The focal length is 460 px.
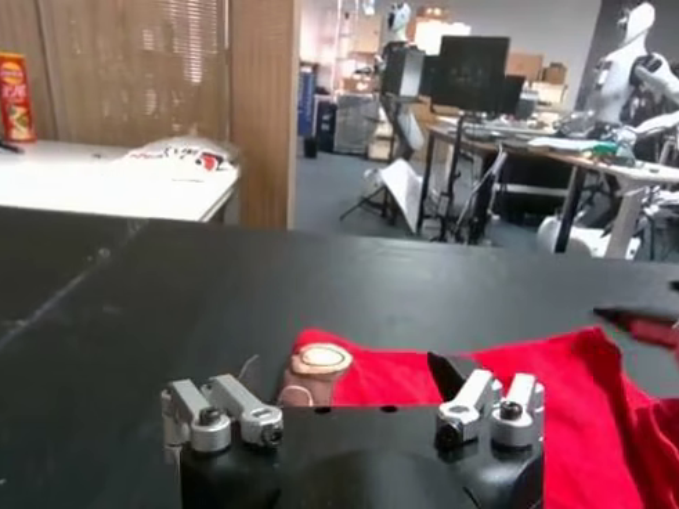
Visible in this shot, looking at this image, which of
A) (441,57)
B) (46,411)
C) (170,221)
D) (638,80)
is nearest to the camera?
(46,411)

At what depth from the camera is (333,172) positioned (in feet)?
17.031

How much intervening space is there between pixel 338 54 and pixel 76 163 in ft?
20.183

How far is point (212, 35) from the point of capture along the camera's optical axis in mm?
1277

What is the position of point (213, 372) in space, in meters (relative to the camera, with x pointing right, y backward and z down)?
(-0.093, -0.330, 0.087)

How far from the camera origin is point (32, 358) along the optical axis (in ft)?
1.053

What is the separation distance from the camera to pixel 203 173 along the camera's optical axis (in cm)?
92.8

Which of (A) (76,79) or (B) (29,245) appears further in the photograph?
(A) (76,79)

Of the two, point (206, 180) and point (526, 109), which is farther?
point (526, 109)

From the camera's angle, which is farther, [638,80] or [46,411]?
[638,80]

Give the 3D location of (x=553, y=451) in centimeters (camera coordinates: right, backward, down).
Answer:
(12.6, -26.8, 11.6)

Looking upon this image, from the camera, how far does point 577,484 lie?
0.249 metres

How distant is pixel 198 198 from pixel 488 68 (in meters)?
1.750

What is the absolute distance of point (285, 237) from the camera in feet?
2.017

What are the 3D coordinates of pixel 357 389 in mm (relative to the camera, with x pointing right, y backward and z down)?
(11, -295, 87)

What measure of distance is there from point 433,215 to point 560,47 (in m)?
4.767

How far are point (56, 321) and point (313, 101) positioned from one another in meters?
6.844

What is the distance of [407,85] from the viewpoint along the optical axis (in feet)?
9.602

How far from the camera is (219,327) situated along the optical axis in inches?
15.33

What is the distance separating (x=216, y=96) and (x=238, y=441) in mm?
1336

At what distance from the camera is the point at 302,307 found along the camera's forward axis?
0.437 meters

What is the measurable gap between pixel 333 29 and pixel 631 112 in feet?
15.634

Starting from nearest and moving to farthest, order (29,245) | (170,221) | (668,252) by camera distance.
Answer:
(29,245) → (170,221) → (668,252)
